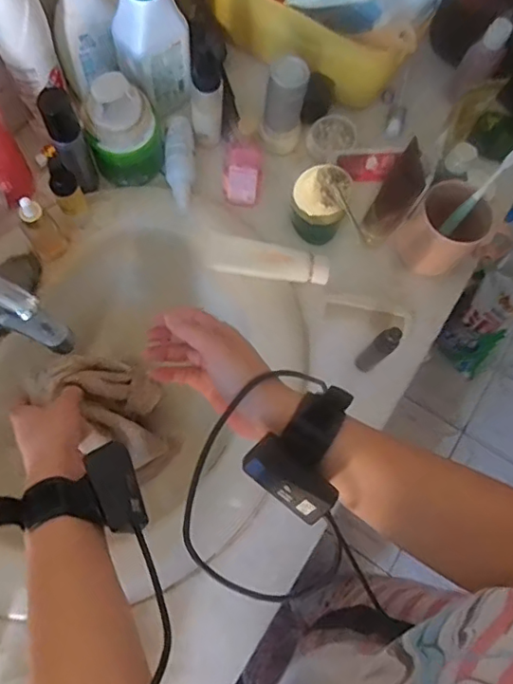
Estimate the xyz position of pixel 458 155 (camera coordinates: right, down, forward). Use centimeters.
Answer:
(21.1, -19.7, 59.7)

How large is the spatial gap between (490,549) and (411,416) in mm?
1069

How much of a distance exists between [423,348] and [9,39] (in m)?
0.547

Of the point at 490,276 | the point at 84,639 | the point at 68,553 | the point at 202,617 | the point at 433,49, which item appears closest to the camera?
the point at 84,639

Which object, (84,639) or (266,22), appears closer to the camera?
(84,639)

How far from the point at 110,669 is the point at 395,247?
51.6 cm

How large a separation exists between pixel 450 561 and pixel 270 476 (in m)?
0.137

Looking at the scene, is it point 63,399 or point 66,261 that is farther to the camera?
point 66,261

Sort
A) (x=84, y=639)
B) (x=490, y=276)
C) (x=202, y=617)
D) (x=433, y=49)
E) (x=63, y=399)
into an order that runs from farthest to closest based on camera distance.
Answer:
(x=490, y=276) → (x=433, y=49) → (x=202, y=617) → (x=63, y=399) → (x=84, y=639)

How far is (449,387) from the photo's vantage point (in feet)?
4.554

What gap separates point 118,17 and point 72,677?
616mm

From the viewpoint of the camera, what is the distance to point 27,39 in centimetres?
54.9

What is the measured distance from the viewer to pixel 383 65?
64.2cm

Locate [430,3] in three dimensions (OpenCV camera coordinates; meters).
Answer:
(0.187, -0.367, 0.610)

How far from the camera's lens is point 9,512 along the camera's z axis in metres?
0.416

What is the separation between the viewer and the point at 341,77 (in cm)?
67.9

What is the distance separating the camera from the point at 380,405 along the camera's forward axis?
2.131 feet

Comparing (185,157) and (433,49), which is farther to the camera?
(433,49)

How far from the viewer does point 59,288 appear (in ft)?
2.182

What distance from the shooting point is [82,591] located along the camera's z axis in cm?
36.6

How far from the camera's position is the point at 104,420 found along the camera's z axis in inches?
22.66

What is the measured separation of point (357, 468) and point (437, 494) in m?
0.057

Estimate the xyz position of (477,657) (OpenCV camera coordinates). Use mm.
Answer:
(115, 164, 306)
